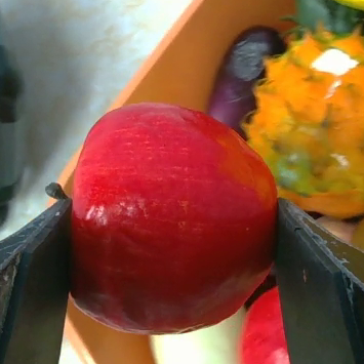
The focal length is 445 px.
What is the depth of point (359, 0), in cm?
22.3
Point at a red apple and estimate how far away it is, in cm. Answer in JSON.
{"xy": [164, 177], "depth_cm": 12.0}
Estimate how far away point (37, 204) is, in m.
0.546
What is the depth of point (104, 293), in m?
0.119
